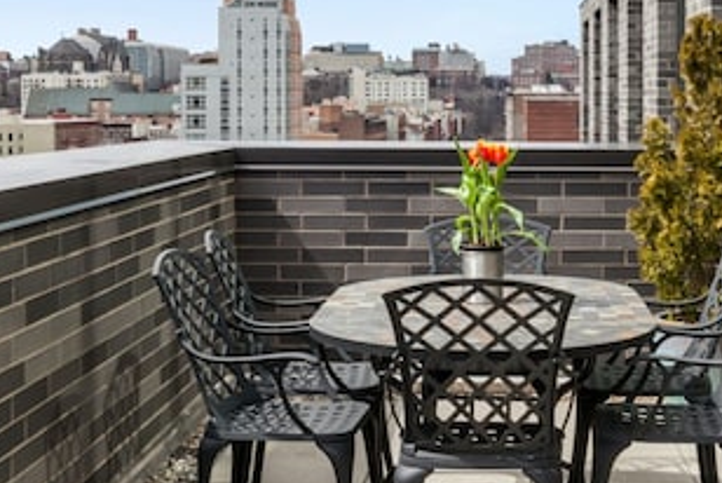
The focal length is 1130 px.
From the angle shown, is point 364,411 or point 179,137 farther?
point 179,137

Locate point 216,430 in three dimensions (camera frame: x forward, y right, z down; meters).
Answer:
(3.45, -0.41, 0.55)

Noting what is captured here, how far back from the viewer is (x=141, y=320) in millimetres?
4390

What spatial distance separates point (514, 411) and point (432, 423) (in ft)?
7.46

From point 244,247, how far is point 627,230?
1.99m

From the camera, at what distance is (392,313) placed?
287 cm

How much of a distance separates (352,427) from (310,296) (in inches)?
103

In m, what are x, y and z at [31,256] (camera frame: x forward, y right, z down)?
(3.34, -0.92, 0.04)

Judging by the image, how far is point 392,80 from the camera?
18230 millimetres

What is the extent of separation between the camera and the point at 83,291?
3.76 metres

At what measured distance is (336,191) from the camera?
5963 mm

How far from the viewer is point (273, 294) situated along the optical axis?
6.02m

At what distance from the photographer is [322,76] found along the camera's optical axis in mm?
20506

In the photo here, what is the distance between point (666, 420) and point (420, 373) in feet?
2.66

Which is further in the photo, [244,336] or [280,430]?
[244,336]

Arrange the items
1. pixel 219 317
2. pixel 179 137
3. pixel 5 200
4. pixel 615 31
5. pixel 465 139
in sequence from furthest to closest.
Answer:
pixel 615 31 → pixel 179 137 → pixel 465 139 → pixel 219 317 → pixel 5 200

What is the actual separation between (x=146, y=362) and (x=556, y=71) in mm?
18794

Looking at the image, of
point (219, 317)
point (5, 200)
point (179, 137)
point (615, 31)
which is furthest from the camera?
point (615, 31)

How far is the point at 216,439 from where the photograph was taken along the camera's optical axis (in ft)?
11.3

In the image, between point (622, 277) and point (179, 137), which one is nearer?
point (622, 277)

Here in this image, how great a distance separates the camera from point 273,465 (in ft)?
15.3

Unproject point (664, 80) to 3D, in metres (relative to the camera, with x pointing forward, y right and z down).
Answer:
(8.75, 2.41, -1.27)

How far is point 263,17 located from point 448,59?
4338mm
